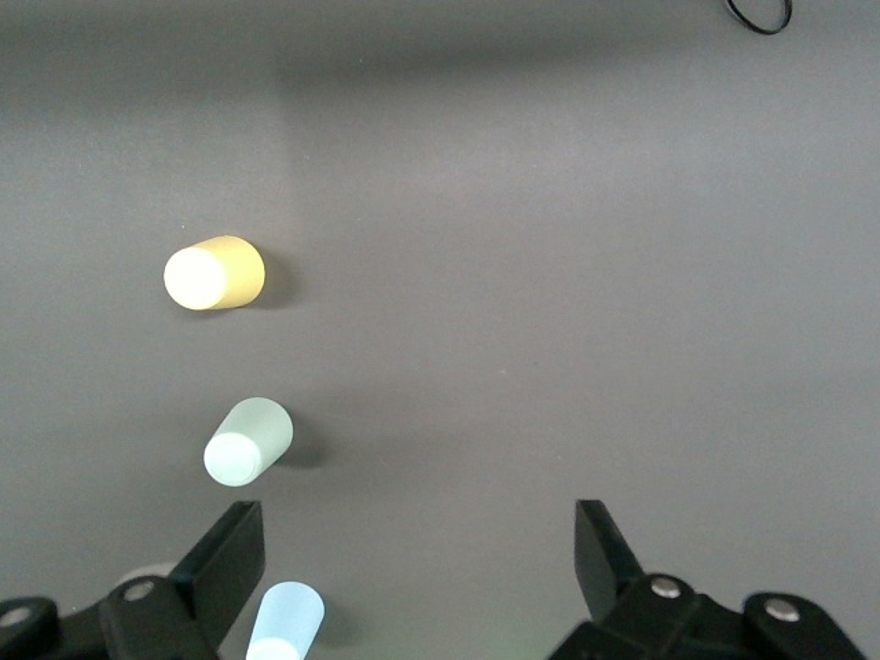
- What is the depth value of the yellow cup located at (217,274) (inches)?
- Depth: 19.0 inches.
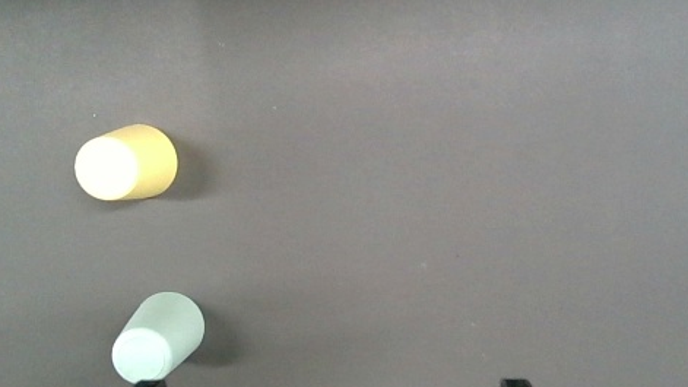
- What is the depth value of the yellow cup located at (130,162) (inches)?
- Depth: 19.7 inches.
